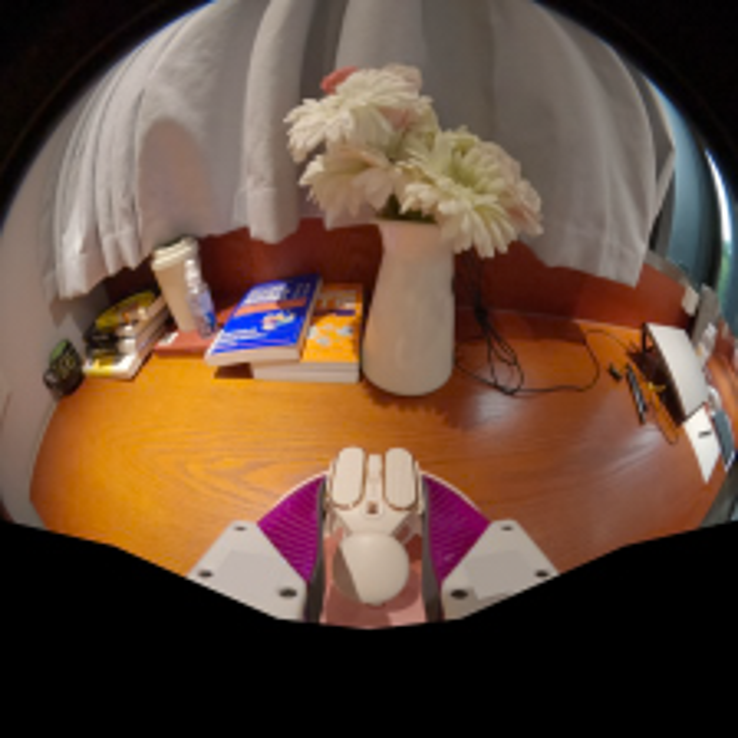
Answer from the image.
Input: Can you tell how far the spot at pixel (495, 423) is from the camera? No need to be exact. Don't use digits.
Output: thirty-four centimetres
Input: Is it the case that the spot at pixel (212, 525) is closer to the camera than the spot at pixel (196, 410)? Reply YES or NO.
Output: YES
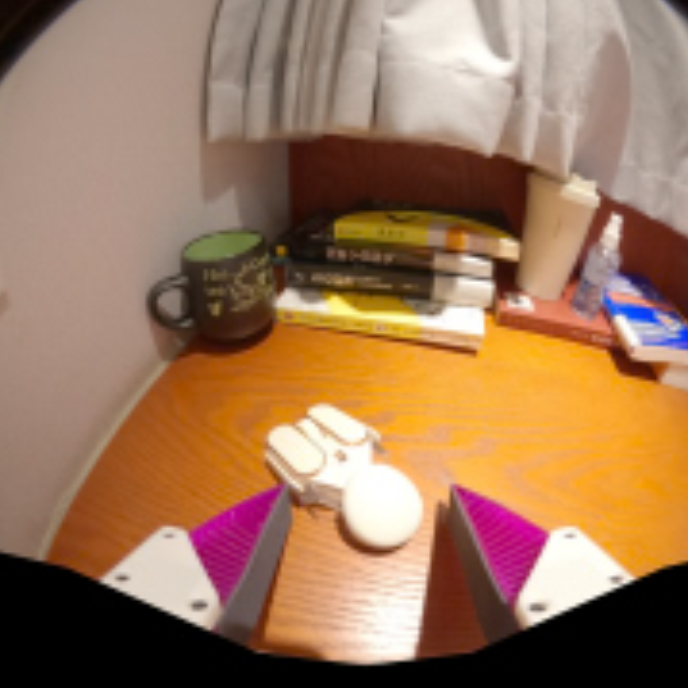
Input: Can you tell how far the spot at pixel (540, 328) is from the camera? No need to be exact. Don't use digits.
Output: thirty-four centimetres
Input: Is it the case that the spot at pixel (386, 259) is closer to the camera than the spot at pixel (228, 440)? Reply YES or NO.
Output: NO
